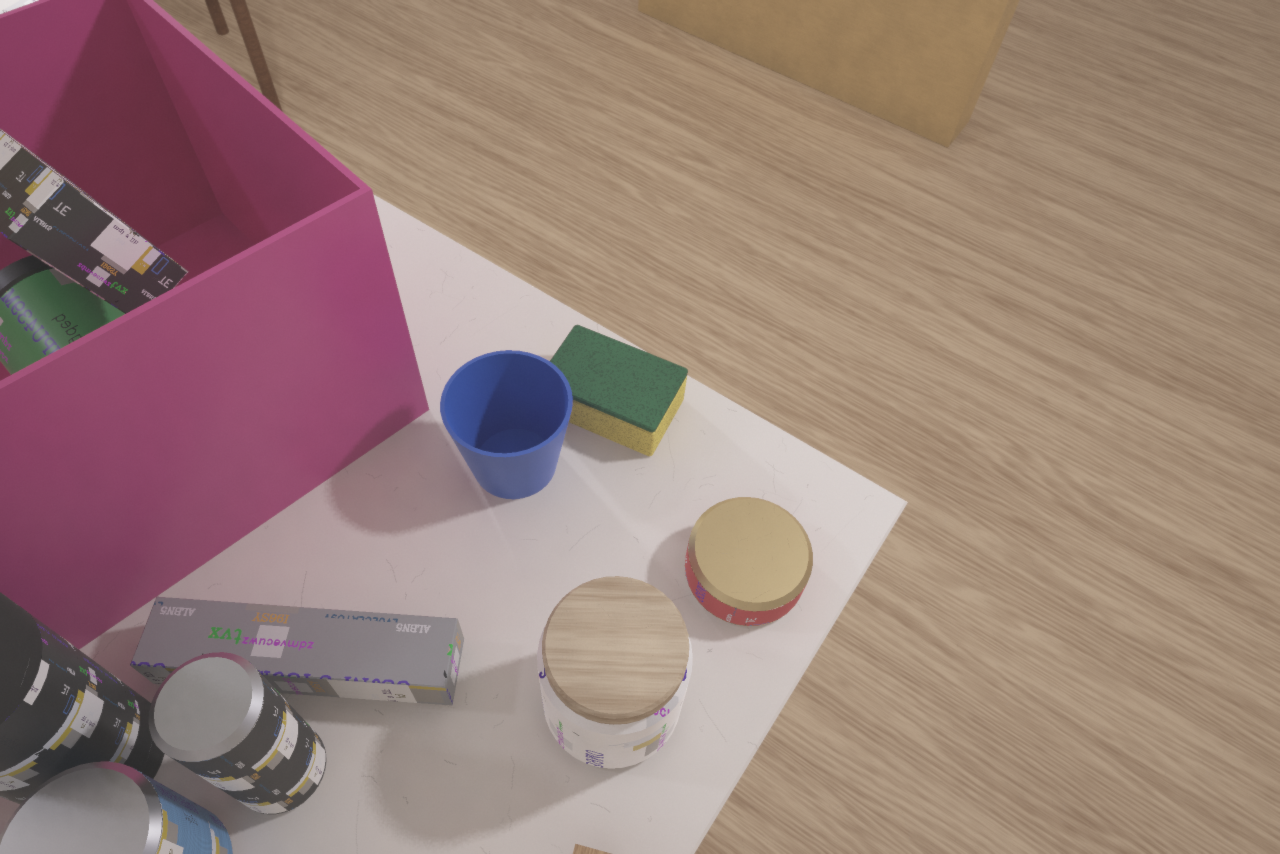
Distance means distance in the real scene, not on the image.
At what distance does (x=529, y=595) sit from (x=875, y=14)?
1.685m

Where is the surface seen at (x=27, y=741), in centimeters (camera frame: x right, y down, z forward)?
(-29.2, 15.0, 42.2)

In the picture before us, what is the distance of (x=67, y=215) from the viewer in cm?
45.2

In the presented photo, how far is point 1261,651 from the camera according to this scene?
1.336 meters

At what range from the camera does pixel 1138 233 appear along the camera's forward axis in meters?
1.843

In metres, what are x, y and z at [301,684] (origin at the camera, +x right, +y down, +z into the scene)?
(-0.208, 0.158, 0.545)

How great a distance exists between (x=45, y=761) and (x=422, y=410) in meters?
0.328

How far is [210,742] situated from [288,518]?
0.236m

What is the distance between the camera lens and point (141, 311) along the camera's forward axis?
0.450 m

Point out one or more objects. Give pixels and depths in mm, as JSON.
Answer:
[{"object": "cup", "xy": [508, 420], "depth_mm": 672}]

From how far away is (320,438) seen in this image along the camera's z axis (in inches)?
24.23

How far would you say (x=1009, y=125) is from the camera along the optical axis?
6.648 ft

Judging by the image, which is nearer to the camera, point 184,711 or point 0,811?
point 184,711

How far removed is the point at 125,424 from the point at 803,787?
997 millimetres

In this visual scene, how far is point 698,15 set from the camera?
211.4 cm

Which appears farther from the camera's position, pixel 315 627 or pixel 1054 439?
pixel 1054 439

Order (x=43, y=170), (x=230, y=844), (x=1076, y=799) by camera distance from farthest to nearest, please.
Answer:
(x=1076, y=799)
(x=230, y=844)
(x=43, y=170)

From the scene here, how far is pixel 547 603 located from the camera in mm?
605
